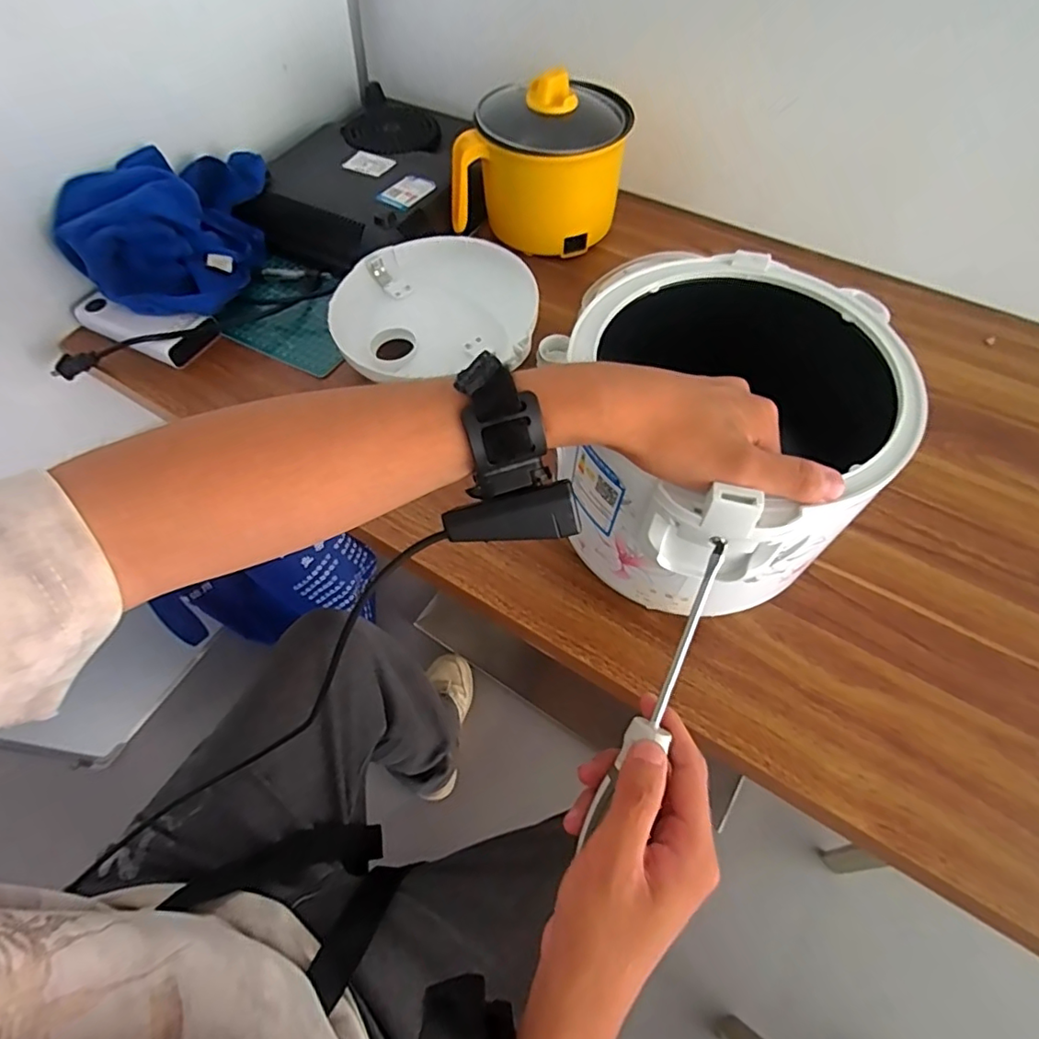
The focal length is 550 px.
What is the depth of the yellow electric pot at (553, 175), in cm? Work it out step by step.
Endpoints: (548, 69), (547, 257)
Actual span: about 21.2 cm
Span in the image = sqrt((548 - 547)^2 + (257 - 69)^2) = 188 px
Depth = focal length * actual span / span in the image = 550 * 21.2 / 188 = 62.0 cm
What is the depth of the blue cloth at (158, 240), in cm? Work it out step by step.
Endpoints: (51, 233), (262, 233)
Actual span: about 23.1 cm
Span in the image = 262 - 51 = 211 px
Depth = focal length * actual span / span in the image = 550 * 23.1 / 211 = 60.2 cm
